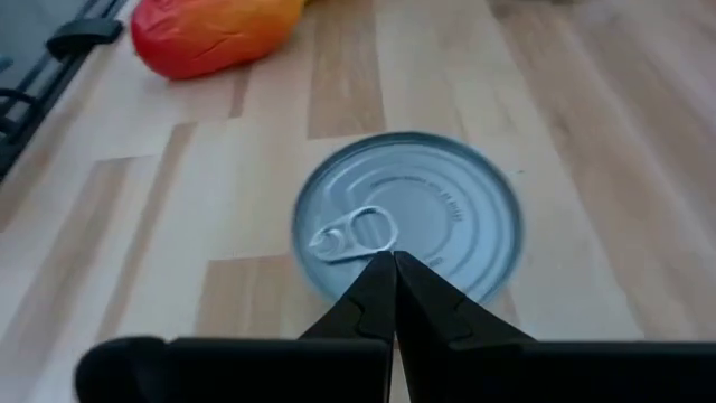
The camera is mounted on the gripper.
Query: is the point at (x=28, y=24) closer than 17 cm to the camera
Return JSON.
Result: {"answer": false}
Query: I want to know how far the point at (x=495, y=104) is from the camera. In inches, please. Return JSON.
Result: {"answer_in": 8.4}
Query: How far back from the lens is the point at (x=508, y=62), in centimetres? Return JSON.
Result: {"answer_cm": 23.4}
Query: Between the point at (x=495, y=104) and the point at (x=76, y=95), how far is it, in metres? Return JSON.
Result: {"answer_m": 0.291}
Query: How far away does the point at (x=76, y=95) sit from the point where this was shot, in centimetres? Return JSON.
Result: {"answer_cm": 26.3}
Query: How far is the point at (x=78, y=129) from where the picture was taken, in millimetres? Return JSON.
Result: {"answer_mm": 241}
